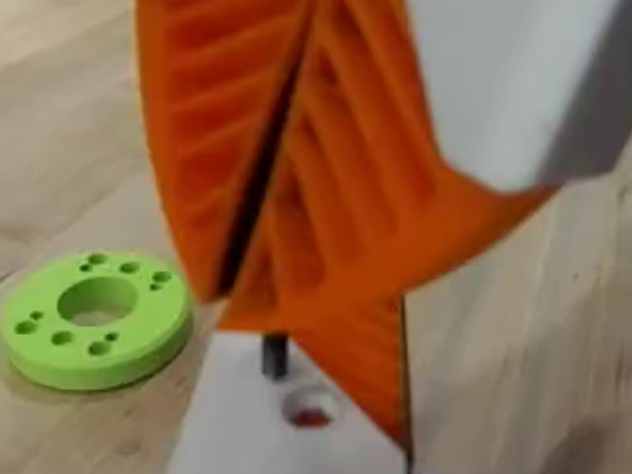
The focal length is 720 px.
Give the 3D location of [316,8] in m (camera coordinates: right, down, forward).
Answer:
(0.000, -0.040, 0.127)

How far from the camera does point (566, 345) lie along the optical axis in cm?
39.9

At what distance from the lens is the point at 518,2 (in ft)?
0.288

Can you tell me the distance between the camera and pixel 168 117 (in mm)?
146

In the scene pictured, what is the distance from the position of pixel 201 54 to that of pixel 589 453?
28.8 cm

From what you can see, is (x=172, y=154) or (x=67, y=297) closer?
(x=172, y=154)

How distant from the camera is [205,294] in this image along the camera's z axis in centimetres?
15.3

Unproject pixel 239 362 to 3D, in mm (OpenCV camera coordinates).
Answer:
(-16, 27, 155)

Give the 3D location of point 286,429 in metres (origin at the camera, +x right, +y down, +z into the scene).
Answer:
(-0.004, 0.029, 0.108)

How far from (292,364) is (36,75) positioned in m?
0.547

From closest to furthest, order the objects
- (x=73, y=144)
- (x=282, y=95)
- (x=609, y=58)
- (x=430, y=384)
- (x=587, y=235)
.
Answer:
(x=609, y=58) < (x=282, y=95) < (x=430, y=384) < (x=587, y=235) < (x=73, y=144)

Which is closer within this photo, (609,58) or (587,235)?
(609,58)

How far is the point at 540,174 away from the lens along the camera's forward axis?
0.093 meters

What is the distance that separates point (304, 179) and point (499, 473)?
251 mm

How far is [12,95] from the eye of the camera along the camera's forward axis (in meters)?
0.598

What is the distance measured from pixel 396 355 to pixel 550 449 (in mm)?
203

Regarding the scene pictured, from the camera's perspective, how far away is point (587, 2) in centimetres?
8.4

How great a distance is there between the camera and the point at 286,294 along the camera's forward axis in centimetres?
13.1

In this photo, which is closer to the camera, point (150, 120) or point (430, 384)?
point (150, 120)

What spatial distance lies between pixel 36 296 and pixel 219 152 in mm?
267

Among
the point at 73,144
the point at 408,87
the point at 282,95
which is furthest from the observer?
the point at 73,144

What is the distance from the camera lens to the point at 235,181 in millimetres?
143

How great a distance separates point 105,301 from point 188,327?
0.162 feet
